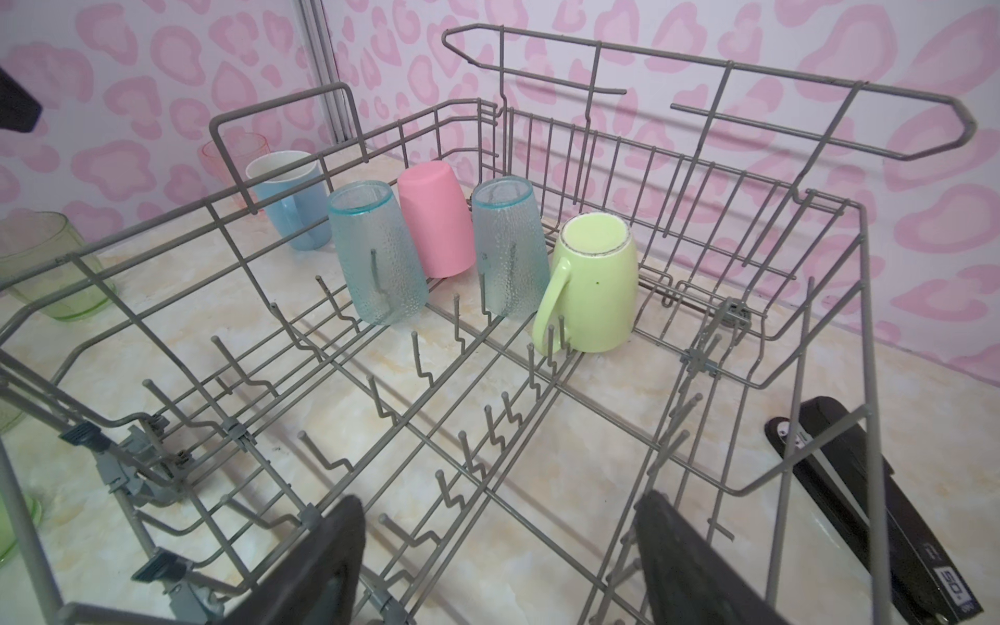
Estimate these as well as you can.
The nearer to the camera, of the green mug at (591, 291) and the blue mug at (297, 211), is the green mug.
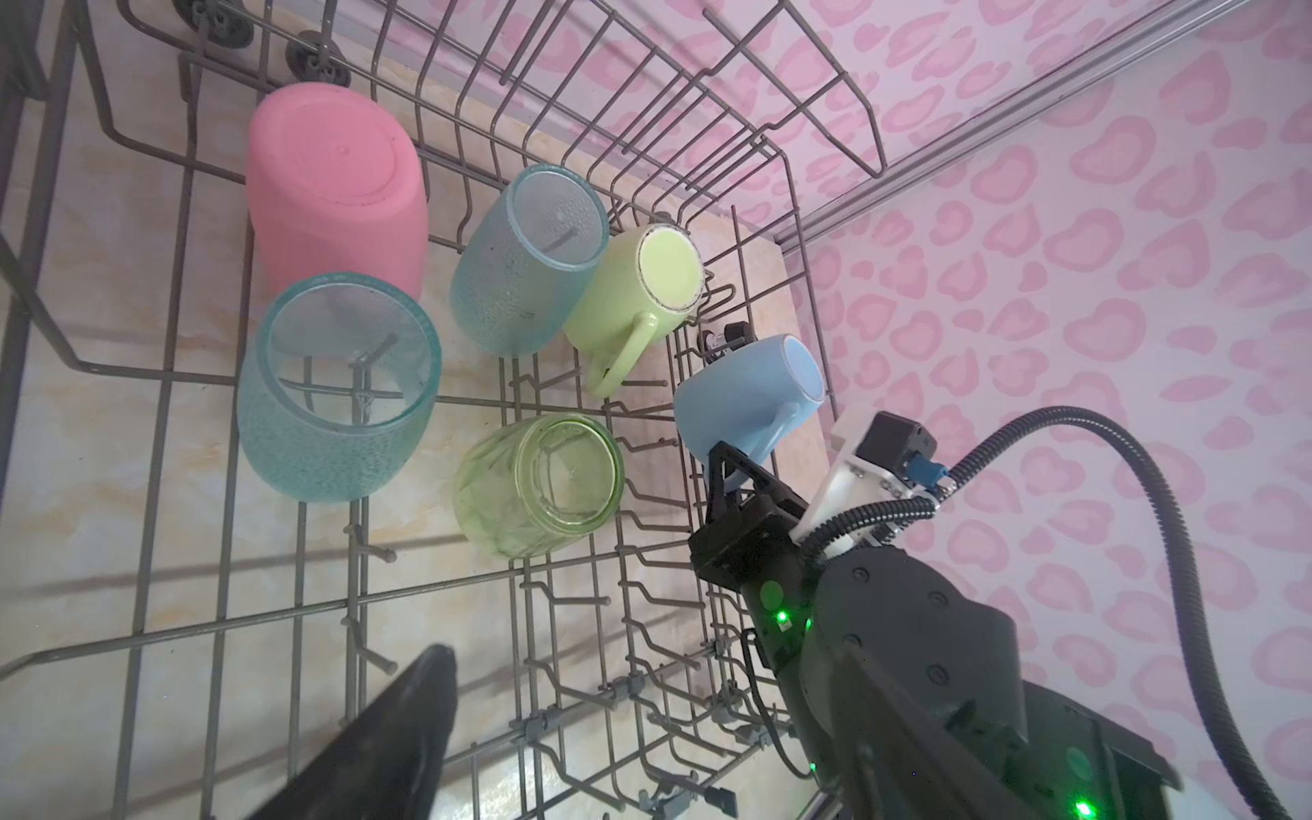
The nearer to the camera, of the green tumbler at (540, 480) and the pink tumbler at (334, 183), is the pink tumbler.
